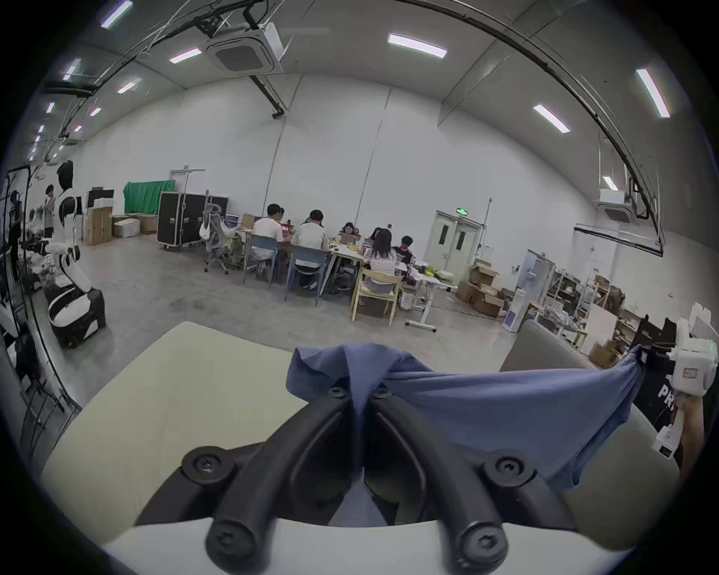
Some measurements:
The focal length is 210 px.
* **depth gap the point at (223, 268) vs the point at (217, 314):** 1.19 m
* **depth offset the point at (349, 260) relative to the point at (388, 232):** 1.65 m
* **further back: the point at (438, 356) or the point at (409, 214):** the point at (409, 214)
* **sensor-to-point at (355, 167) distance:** 4.94 m
